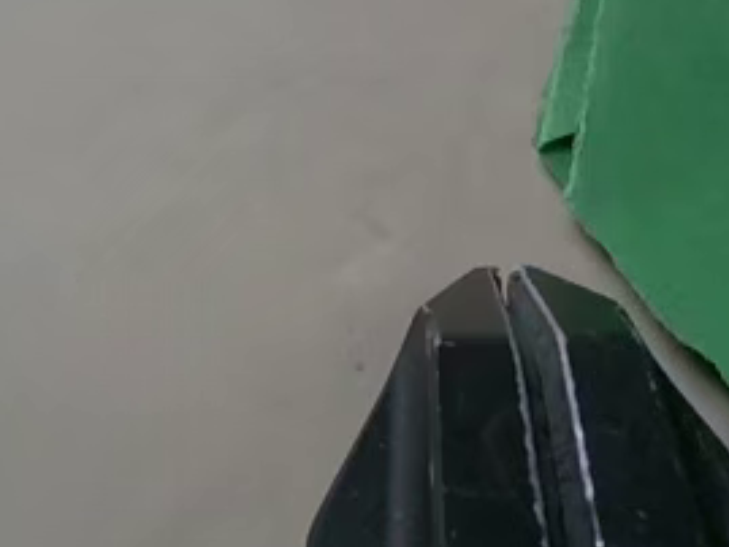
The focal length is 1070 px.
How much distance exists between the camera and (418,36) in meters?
0.114

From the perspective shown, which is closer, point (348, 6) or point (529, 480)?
point (529, 480)

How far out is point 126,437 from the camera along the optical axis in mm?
91

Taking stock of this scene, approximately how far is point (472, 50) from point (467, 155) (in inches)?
0.51

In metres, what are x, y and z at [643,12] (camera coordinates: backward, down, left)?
(-0.117, -0.029, -0.031)

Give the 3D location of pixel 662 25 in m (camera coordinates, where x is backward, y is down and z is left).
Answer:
(-0.117, -0.028, -0.033)

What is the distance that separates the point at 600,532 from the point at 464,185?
0.051 meters

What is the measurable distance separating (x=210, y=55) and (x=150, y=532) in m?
0.050

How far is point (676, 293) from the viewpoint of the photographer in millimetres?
101

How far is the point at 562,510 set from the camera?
6.4 centimetres

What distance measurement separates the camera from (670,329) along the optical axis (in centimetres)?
9.9

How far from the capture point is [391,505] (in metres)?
0.066

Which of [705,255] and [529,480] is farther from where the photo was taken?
[705,255]

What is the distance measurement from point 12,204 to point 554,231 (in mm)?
51

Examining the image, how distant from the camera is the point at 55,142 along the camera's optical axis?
0.346 ft

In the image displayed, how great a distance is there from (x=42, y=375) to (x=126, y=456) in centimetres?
1.0

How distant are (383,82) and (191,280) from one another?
3.0 cm

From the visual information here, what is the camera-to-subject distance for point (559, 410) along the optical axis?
2.73 inches

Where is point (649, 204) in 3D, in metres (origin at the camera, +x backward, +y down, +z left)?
(-0.107, -0.007, -0.029)

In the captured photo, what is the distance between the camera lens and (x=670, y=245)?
10.4 cm
